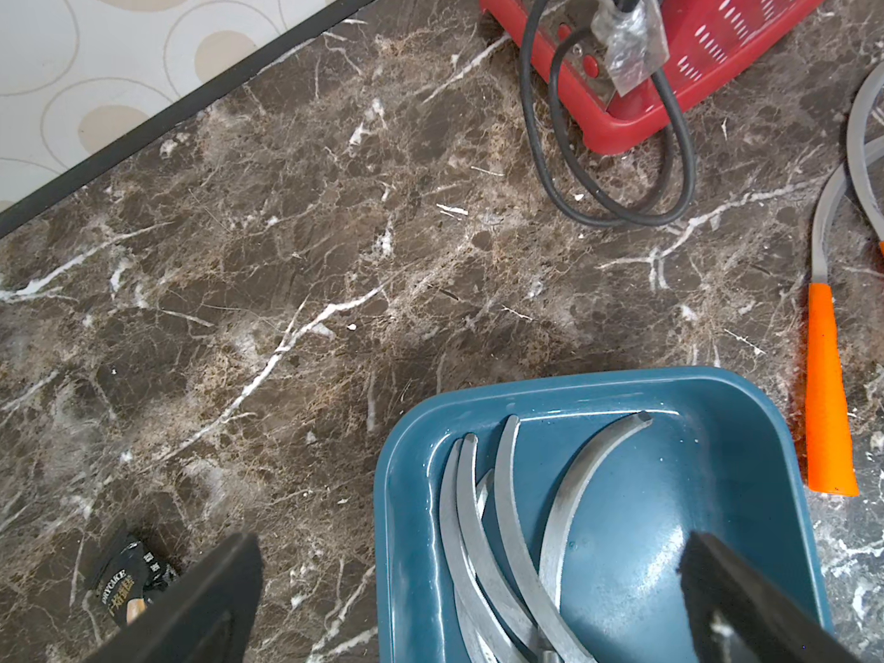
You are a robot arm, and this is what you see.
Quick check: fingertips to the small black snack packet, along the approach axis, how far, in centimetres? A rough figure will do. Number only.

12

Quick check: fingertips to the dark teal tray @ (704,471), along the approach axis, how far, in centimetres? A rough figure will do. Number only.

17

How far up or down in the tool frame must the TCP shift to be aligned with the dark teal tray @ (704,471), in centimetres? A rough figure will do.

down by 15

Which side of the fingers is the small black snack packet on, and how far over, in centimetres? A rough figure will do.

left by 23

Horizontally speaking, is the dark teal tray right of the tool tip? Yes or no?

Yes

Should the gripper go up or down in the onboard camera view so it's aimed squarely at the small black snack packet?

down

